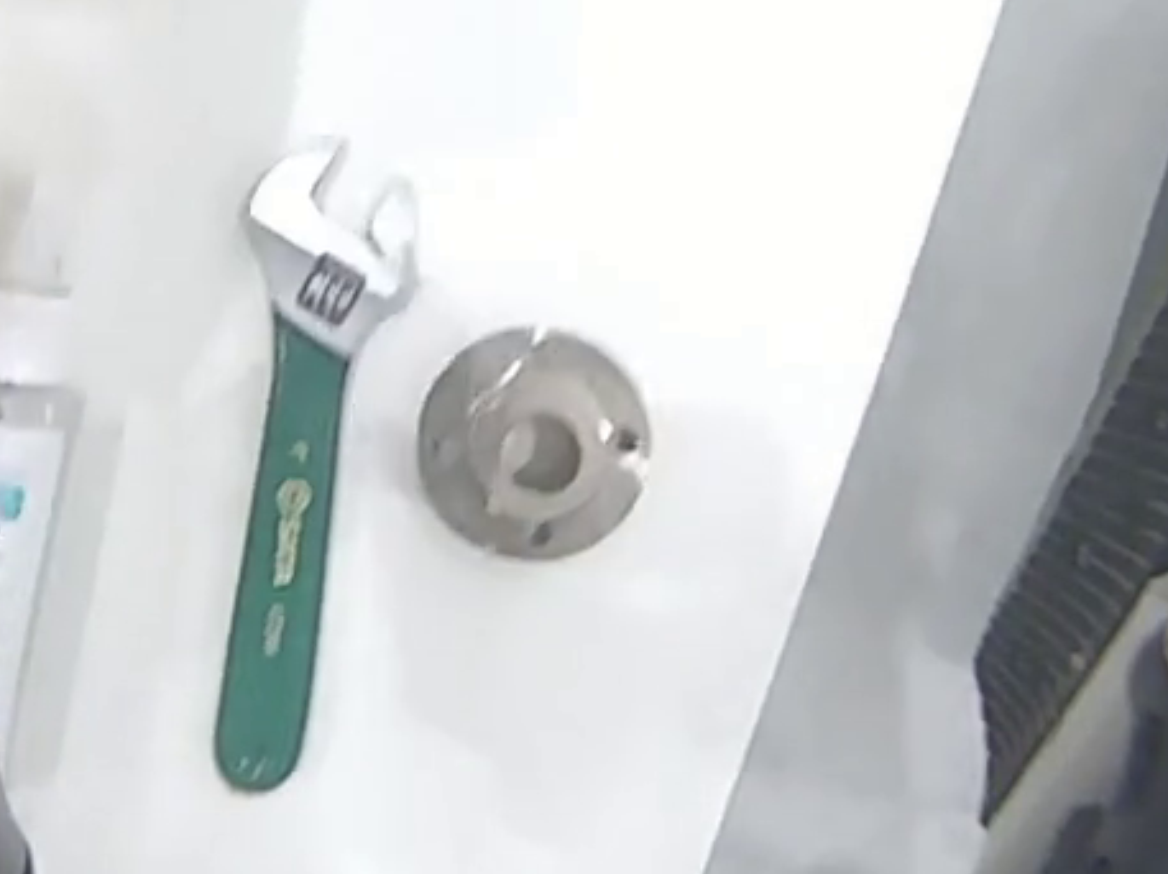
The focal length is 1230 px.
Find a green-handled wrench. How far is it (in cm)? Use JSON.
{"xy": [333, 279], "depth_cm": 28.9}
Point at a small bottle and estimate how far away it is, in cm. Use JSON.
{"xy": [16, 336], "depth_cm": 26.7}
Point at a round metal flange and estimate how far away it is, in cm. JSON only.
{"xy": [537, 438], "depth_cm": 28.4}
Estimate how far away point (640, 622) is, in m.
0.30
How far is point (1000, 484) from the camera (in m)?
0.94
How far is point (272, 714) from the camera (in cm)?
29.1
